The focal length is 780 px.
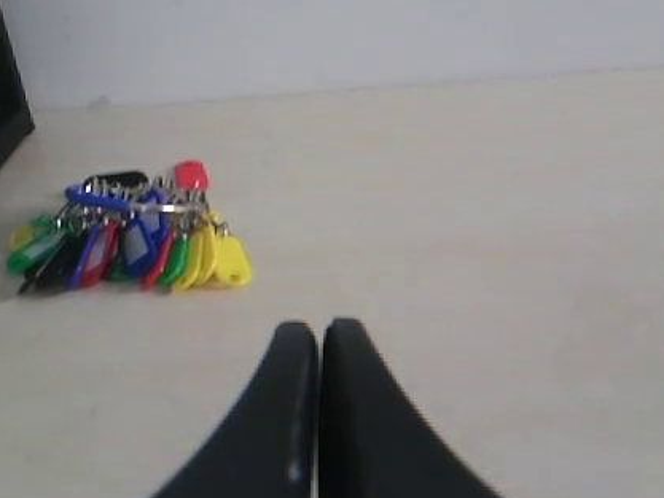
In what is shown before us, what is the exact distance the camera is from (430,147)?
23.38 inches

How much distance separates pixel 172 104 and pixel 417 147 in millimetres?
236

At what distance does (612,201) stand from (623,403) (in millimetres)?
179

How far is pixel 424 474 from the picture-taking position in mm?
79

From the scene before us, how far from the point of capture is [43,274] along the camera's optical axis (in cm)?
47.7

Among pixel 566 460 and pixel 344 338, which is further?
pixel 566 460

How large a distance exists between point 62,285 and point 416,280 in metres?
0.21

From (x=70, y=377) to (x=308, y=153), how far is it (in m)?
0.26

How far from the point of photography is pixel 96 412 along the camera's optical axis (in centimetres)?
39.6

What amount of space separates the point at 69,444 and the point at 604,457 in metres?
0.24

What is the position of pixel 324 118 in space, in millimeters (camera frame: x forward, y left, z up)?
(649, 7, 109)

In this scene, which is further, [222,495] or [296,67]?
[296,67]

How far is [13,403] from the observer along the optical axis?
0.41 metres

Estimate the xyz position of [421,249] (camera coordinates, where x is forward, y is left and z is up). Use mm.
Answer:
(487, -55, 0)

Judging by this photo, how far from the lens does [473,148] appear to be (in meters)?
0.59

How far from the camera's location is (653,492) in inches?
13.28

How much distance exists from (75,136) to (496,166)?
1.144 ft

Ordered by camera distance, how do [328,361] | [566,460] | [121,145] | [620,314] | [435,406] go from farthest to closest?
1. [121,145]
2. [620,314]
3. [435,406]
4. [566,460]
5. [328,361]

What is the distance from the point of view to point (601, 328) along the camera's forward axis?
419mm

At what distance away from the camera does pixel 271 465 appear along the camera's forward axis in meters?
0.08

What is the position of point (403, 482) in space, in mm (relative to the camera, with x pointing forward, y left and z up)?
(78, -7, -22)

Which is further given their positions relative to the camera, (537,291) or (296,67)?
(296,67)

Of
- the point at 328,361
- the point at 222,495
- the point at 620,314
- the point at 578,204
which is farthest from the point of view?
the point at 578,204
